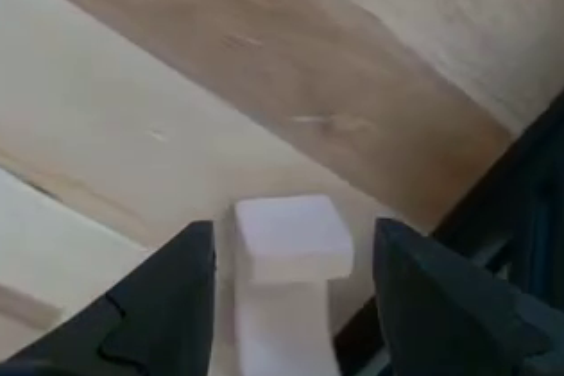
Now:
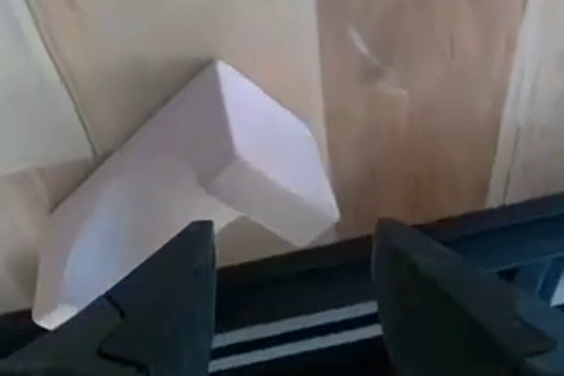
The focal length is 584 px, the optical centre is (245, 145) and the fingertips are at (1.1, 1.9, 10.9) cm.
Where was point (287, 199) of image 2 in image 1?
[300, 261]
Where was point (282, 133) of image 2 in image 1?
[292, 217]
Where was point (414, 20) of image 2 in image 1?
[322, 84]
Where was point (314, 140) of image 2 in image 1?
[329, 199]
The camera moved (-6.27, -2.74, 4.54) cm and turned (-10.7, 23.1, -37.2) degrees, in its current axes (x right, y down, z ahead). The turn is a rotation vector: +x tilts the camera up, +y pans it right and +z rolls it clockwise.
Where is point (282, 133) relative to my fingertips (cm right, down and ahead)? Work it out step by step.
Same point in image 1: (292, 217)
Lens distortion: small
Without the rotation = (292, 217) rotated by (10.7, -23.1, 37.2) degrees = (45, 51)
Parallax in x = 45 - 282 = -237 px
Pixels from centre = 45 - 245 = -200 px
Depth = (focal length * move right - pixels from centre * move ahead) / parallax = (584 * (-6.27) - (-200) * 4.54) / (-237) = (-3661.68 - (-908)) / (-237) = -2753.68 / (-237) = 11.6 cm
Right of the camera = (x - centre x) * depth / focal length = (282 - 245) * 11.6 / 584 = 0.7 cm
Down from the camera = (y - centre y) * depth / focal length = (133 - 145) * 11.6 / 584 = -0.2 cm
From the fingertips = (right, down, depth) - fingertips = (0.7, -0.2, 11.6) - (1.1, 1.9, 10.9) = (-0.4, -2.1, 0.7) cm
If I closed now, would that point be between the fingertips? maybe
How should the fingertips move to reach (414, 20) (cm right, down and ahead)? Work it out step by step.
Same point in image 1: (322, 84)
Lens distortion: small
Without the rotation = (322, 84) rotated by (10.7, -23.1, 37.2) degrees = (156, -39)
Parallax in x = 156 - 414 = -258 px
Pixels from centre = 156 - 245 = -89 px
Depth = (focal length * move right - pixels from centre * move ahead) / parallax = (584 * (-6.27) - (-89) * 4.54) / (-258) = (-3661.68 - (-404.06)) / (-258) = -3257.62 / (-258) = 12.6 cm
Right of the camera = (x - centre x) * depth / focal length = (414 - 245) * 12.6 / 584 = 3.6 cm
Down from the camera = (y - centre y) * depth / focal length = (20 - 145) * 12.6 / 584 = -2.7 cm
From the fingertips = (right, down, depth) - fingertips = (3.6, -2.7, 12.6) - (1.1, 1.9, 10.9) = (2.5, -4.6, 1.7) cm
If I closed now, would that point be between the fingertips? no
